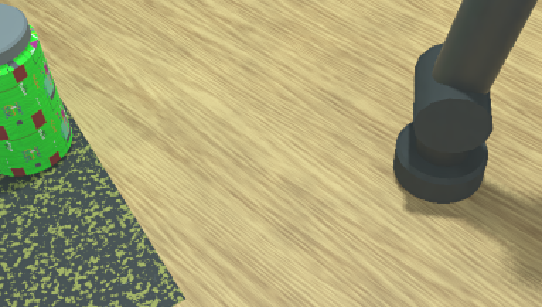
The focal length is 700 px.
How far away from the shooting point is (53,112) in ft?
2.135

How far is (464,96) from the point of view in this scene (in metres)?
0.541

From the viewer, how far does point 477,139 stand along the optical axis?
1.870 ft

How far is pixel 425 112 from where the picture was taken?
0.557 meters

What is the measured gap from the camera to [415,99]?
0.580 metres

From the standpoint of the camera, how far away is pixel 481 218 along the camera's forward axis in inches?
24.43

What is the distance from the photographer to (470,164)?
0.617 metres
